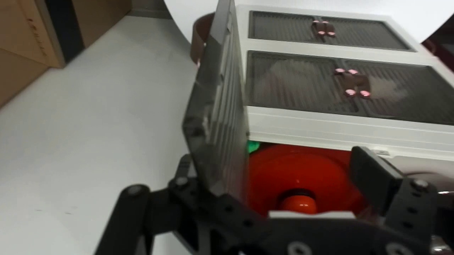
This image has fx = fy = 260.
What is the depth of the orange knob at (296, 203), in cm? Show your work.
Real size ≈ 5.8 cm
Endpoints: (282, 201), (316, 206)
Size in pixels = √((316 - 282)² + (206 - 201)²) = 34 px
Depth = focal length × real size / size in pixels = 260 × 5.8 / 34 = 44.4 cm
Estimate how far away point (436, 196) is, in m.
0.11
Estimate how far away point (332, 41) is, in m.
0.62
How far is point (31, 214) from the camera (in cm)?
57.9
